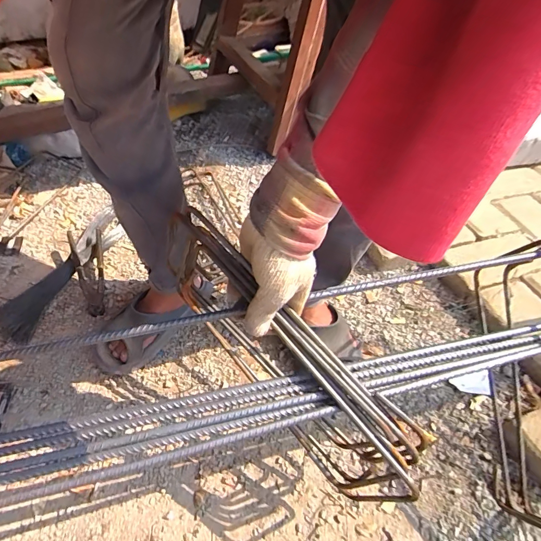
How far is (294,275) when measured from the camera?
334 millimetres

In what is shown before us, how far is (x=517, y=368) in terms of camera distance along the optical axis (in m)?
0.550

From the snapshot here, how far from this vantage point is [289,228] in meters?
0.311

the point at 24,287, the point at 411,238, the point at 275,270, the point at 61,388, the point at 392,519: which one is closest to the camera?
the point at 411,238

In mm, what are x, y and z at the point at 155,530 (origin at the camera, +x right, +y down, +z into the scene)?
(-147, 336, 403)

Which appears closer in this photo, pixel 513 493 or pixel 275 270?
pixel 275 270

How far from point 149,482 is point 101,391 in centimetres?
17.3

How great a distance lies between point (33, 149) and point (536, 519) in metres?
1.223

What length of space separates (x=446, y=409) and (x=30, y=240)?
0.876 m

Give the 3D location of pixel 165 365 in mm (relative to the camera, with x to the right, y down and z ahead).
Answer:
(-182, 165, 579)

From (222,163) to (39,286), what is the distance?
56.5 cm

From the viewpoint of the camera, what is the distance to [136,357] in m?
0.559

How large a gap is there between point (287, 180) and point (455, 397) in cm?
46.4

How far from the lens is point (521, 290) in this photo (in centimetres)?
68.3

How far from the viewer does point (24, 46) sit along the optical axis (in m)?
1.551

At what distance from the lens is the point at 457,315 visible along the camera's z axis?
67.5 cm

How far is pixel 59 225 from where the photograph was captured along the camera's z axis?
2.610 feet

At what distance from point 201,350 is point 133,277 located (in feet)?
0.775

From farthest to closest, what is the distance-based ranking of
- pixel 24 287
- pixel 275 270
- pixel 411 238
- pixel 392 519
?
pixel 24 287 → pixel 392 519 → pixel 275 270 → pixel 411 238

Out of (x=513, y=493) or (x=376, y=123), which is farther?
(x=513, y=493)

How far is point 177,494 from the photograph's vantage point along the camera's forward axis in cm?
43.5

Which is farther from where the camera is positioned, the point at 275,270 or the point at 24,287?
the point at 24,287

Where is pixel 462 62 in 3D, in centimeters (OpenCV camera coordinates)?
(5.9, -6.5, 13.4)
